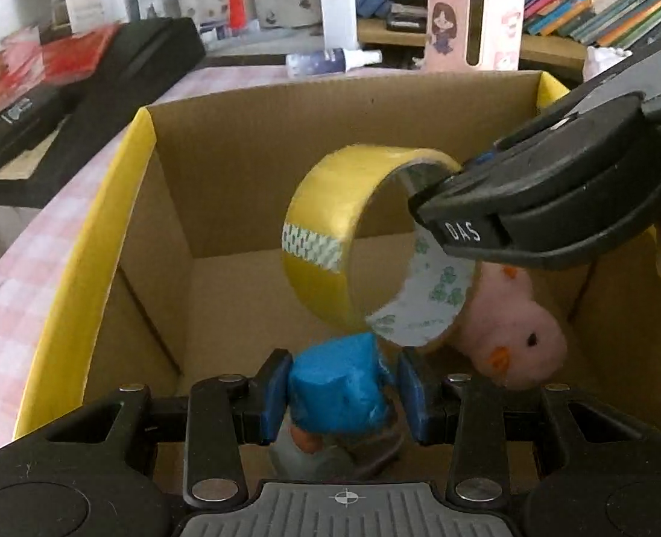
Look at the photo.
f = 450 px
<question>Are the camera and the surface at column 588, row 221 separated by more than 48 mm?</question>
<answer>Yes.</answer>
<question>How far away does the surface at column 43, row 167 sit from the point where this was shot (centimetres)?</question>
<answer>40.3</answer>
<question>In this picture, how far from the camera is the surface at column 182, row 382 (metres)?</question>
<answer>0.230</answer>
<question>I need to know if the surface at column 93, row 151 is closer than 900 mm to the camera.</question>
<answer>Yes.</answer>
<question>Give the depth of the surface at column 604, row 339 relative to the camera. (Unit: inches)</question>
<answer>7.9</answer>
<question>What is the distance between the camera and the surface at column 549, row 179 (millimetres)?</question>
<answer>80</answer>
